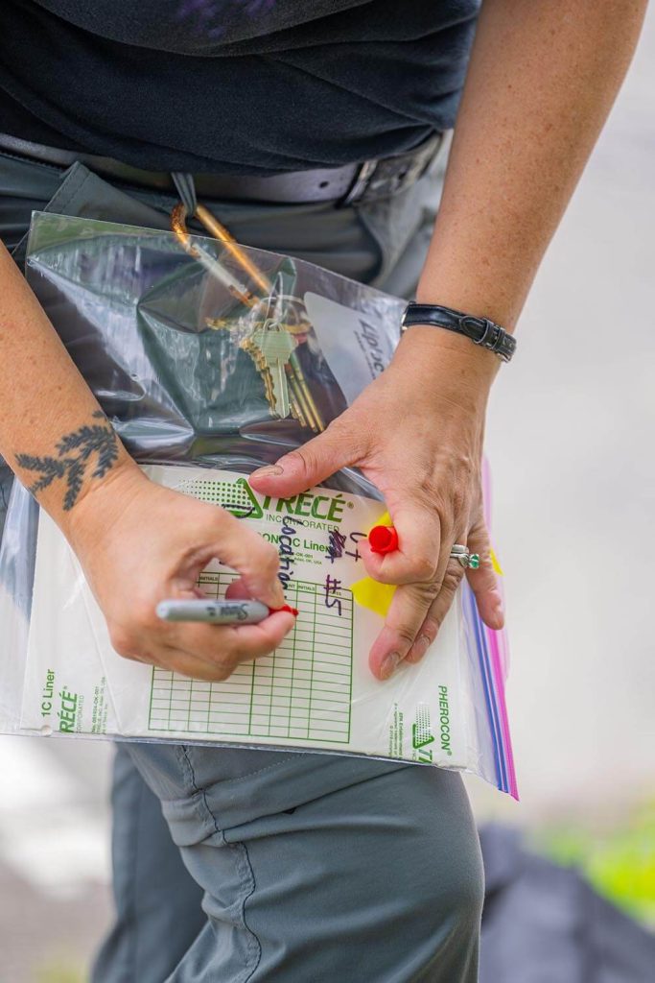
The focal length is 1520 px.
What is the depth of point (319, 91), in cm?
77.7
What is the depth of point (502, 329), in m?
0.802
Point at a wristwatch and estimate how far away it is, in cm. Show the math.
Position in the image: (461, 326)
Endpoints: (406, 308), (516, 345)
Size in pixels = √((516 − 406)² + (345 − 308)²) = 116 px
Physical size ≈ 6.0 cm
Distance = focal length × physical size / size in pixels = 1520 × 6.0 / 116 = 78.6 cm
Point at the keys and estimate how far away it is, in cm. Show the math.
Position in the image: (272, 364)
Endpoints: (267, 322), (281, 418)
Size in pixels = √((281 − 267)² + (418 − 322)²) = 97 px
Physical size ≈ 5.0 cm
Distance = focal length × physical size / size in pixels = 1520 × 5.0 / 97 = 78.4 cm
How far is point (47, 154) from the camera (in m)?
0.763
